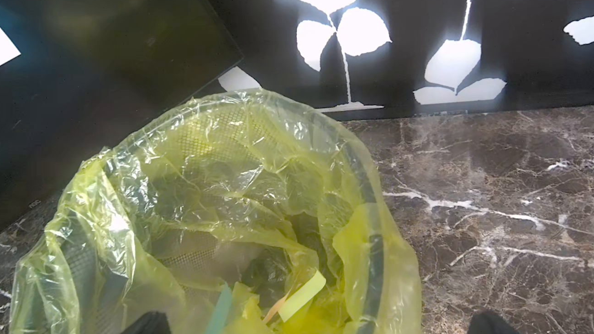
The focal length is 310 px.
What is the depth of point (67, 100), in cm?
31.3
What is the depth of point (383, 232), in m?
0.171
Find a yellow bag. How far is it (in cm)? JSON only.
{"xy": [108, 259], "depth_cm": 23.8}
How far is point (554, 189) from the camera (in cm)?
41.2
